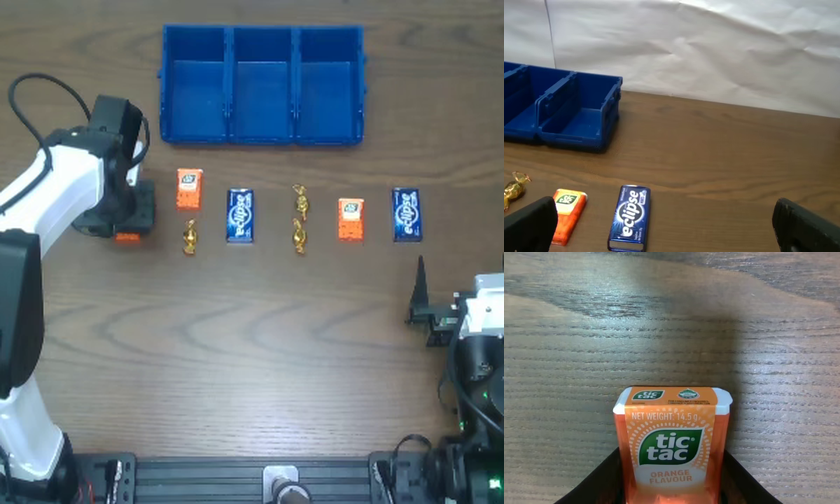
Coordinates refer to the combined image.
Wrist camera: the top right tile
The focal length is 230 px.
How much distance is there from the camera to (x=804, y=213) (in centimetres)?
7.8

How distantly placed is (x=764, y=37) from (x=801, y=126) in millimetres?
239

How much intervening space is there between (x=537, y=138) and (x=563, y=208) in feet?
1.030

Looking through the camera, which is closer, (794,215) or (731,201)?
(794,215)

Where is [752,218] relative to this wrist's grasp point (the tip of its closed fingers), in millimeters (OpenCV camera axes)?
(110, 92, 207)

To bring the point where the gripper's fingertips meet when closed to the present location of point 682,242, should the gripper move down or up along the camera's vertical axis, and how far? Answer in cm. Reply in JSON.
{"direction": "down", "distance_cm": 10.2}

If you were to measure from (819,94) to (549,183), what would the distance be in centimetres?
66.2

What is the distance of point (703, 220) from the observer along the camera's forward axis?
0.957 feet

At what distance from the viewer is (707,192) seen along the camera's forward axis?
33.4 cm

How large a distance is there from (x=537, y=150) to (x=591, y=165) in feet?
0.308

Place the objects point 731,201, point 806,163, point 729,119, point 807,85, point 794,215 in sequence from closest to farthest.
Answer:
point 794,215 < point 731,201 < point 806,163 < point 729,119 < point 807,85

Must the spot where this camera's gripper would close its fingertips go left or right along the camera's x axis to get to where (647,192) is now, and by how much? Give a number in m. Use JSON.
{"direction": "left", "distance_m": 0.029}

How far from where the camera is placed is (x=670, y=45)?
0.540 metres

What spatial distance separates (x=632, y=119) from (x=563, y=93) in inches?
5.77

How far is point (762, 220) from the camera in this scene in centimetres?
30.6

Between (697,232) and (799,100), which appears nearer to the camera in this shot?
(697,232)

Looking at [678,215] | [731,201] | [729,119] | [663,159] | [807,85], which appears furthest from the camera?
[807,85]

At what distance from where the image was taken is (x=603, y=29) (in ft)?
1.713

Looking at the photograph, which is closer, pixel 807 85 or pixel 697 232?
pixel 697 232

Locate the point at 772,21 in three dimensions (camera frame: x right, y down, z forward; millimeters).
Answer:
(225, -235, 519)

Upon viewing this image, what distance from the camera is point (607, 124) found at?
384 mm

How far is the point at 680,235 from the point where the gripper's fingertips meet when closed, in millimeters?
196

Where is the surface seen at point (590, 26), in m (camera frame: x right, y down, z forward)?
(-0.187, -0.229, 0.520)

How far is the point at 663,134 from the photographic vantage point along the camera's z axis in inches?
17.85

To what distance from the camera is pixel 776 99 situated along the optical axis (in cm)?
62.7

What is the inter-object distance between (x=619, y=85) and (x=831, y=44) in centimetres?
50.6

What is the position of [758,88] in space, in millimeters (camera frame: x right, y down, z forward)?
(227, -98, 607)
